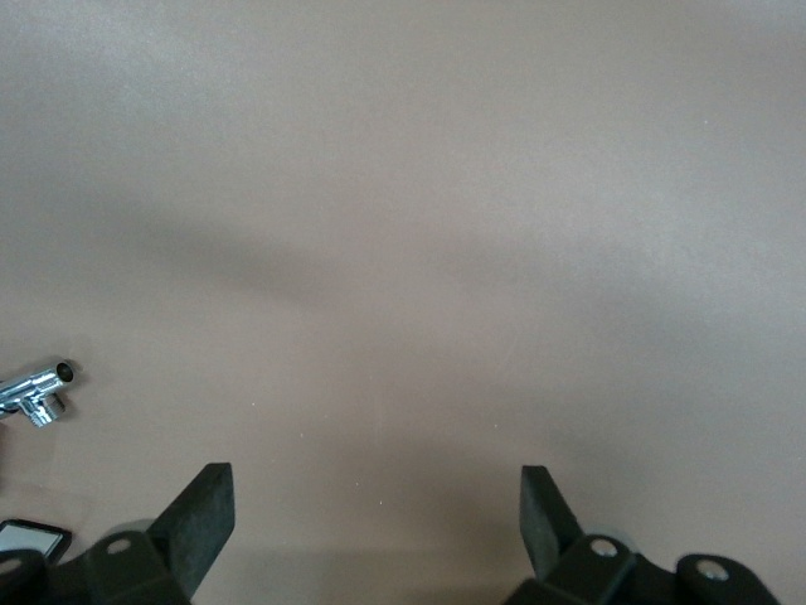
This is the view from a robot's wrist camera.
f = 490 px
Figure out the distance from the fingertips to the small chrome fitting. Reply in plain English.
Approximately 288 millimetres.

